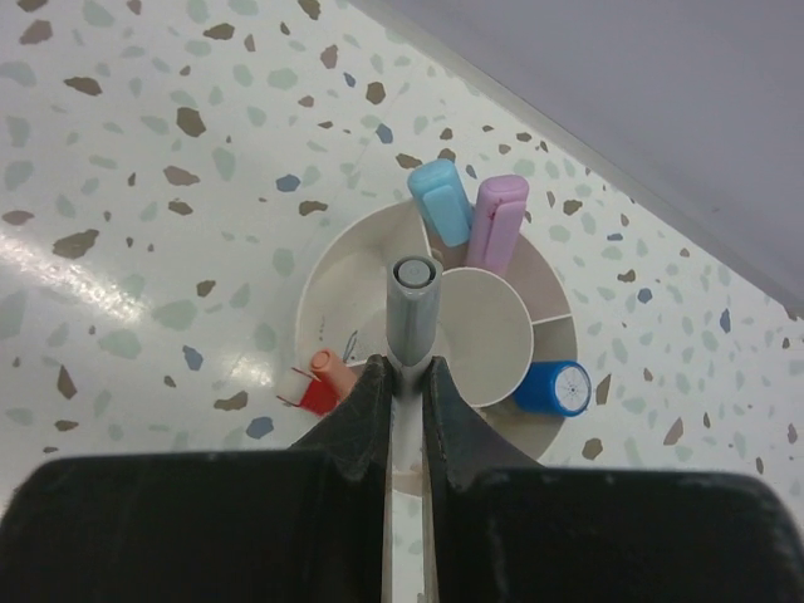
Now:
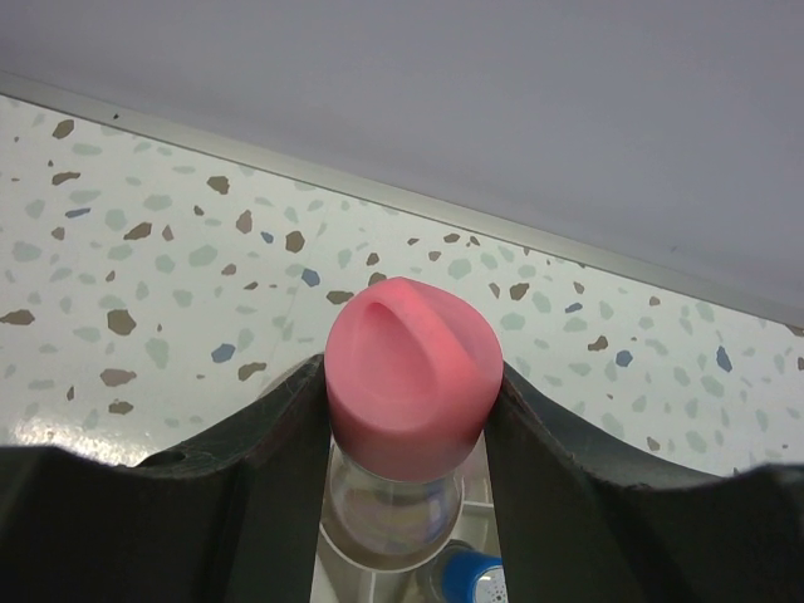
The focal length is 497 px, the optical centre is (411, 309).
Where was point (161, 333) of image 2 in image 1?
[230, 145]
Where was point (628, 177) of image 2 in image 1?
[716, 125]
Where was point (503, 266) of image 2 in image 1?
[563, 179]
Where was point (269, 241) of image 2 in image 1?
[350, 84]
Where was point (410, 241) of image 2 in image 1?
[484, 128]
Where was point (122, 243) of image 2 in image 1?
[201, 38]
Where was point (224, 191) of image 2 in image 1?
[314, 16]
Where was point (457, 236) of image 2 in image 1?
[529, 137]
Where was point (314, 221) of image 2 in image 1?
[398, 78]
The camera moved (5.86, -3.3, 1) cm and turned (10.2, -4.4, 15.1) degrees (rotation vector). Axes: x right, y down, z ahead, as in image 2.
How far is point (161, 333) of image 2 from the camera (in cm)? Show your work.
In image 1: (230, 145)
Lens distortion: small
With the camera's turn undone = (230, 145) rotated by (-10.2, 4.4, -15.1) degrees = (254, 285)
Disparity in x = 254 − 161 = 93 px
Pixels from centre = 254 − 411 = -157 px
Depth = (focal length × move right − pixels from centre × move ahead) ÷ disparity = (497 × 5.86 − (-157) × 1) ÷ 93 = (2912.42 − (-157)) ÷ 93 = 3069.42 ÷ 93 = 33.0 cm
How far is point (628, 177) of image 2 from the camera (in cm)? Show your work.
In image 1: (716, 125)
Lens distortion: small
With the camera's turn undone = (716, 125) rotated by (-10.2, 4.4, -15.1) degrees = (702, 138)
Disparity in x = 702 − 628 = 74 px
Pixels from centre = 702 − 411 = 291 px
Depth = (focal length × move right − pixels from centre × move ahead) ÷ disparity = (497 × 5.86 − 291 × 1) ÷ 74 = (2912.42 − 291) ÷ 74 = 2621.42 ÷ 74 = 35.4 cm
